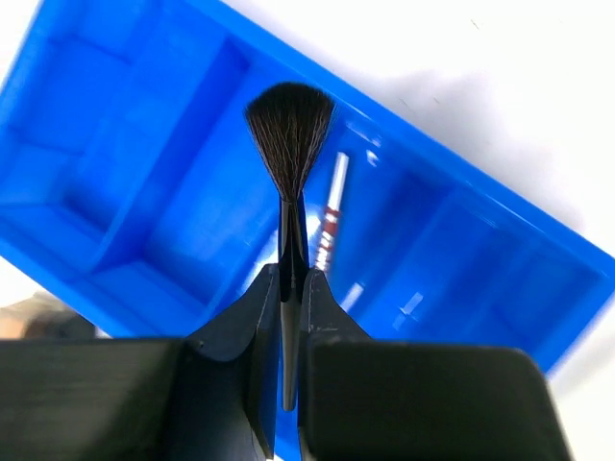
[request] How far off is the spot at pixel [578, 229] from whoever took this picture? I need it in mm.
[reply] 264
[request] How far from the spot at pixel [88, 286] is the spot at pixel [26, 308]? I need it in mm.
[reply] 112
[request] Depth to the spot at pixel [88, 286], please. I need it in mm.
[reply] 239
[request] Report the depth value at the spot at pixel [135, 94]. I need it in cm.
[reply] 29
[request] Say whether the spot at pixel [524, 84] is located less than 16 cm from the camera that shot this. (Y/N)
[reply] N
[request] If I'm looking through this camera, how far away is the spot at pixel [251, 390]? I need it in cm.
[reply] 6
